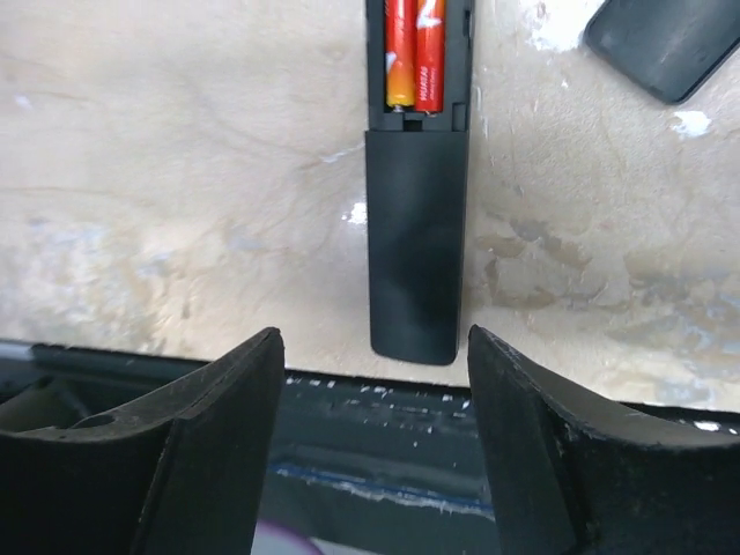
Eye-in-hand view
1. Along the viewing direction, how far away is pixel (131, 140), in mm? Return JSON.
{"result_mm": 215}
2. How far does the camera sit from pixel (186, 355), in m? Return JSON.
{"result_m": 0.258}
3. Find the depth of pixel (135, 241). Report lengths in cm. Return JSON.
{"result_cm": 23.8}
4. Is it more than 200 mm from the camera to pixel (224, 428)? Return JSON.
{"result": false}
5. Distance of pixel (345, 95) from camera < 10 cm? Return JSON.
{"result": false}
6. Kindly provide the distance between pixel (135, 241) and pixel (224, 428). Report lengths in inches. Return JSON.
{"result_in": 7.1}
